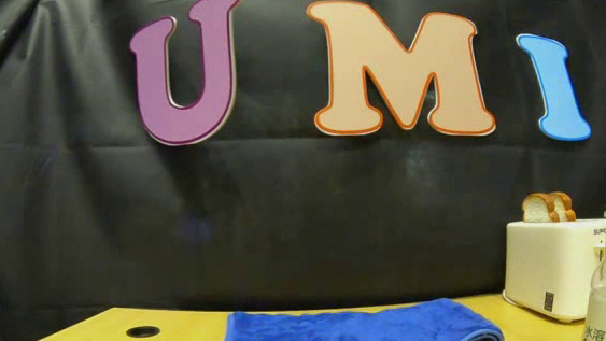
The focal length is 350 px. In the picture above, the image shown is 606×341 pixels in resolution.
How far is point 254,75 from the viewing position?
0.595 m

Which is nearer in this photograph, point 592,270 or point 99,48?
point 592,270

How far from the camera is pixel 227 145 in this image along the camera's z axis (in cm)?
57.7

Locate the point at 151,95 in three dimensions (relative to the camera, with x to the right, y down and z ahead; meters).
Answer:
(-0.280, -0.169, 0.589)

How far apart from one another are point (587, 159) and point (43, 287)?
3.828ft

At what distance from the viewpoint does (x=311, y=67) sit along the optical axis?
23.54 inches

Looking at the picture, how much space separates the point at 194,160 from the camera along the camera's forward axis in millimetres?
574

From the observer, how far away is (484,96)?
1.953 feet

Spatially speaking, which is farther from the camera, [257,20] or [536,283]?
[257,20]

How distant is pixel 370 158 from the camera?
575 mm

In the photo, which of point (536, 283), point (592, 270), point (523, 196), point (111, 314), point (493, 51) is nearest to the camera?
point (592, 270)

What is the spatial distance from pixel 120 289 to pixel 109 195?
199mm

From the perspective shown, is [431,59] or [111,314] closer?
[111,314]

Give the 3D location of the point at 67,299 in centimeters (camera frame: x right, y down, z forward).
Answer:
(-46.5, 25.7, 50.9)

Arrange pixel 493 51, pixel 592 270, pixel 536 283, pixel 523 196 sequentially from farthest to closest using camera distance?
pixel 493 51 → pixel 523 196 → pixel 536 283 → pixel 592 270

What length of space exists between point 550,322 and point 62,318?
84.8cm

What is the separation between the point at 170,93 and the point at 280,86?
199 mm

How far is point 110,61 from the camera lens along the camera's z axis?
1.996 feet

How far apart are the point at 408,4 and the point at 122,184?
0.697 m

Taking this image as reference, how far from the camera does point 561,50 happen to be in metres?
0.628

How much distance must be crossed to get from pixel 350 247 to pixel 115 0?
0.824 meters

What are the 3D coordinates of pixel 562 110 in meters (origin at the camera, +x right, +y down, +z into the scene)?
(0.558, -0.181, 0.591)

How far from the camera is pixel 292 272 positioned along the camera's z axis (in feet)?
1.804
